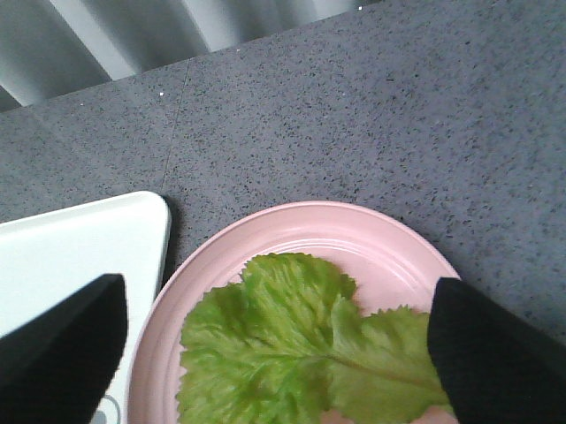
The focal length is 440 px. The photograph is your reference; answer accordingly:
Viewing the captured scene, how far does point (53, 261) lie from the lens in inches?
14.64

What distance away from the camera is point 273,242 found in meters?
0.297

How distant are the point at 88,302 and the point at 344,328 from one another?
17.2 centimetres

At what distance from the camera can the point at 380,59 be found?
390 millimetres

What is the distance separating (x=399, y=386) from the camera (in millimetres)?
219

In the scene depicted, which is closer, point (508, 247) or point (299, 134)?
point (508, 247)

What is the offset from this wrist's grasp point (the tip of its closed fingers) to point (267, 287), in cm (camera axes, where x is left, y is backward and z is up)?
(0.9, -14.4, -2.4)

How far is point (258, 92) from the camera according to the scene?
0.420 m

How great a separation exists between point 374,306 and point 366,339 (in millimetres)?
28

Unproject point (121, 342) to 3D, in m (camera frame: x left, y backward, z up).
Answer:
(0.041, -0.112, -0.037)

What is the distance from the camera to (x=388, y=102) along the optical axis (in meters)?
0.354

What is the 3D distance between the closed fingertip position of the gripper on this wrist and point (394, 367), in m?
0.131

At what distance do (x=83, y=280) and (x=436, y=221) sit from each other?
270 mm

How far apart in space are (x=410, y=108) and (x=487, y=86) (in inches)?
2.25

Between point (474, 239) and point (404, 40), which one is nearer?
point (474, 239)

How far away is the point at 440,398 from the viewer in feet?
0.690

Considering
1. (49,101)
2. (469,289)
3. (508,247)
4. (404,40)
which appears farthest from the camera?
(49,101)

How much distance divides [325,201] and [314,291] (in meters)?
0.063

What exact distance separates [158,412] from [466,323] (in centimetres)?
21.8

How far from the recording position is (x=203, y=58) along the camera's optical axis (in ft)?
1.618

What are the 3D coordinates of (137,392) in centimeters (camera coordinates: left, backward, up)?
(8.5, -25.9, -11.4)

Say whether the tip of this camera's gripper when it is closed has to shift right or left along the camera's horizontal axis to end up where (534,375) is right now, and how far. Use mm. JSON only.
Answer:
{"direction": "right", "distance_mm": 43}

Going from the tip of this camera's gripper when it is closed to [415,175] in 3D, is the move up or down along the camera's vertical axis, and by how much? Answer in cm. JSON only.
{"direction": "up", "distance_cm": 4.6}

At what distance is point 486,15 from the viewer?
1.240ft

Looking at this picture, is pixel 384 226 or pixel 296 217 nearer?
pixel 384 226

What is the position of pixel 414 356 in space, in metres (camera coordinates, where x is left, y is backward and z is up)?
(-0.067, -0.223, -0.080)

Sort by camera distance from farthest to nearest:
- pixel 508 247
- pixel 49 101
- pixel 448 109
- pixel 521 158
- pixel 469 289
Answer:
pixel 49 101
pixel 448 109
pixel 521 158
pixel 508 247
pixel 469 289
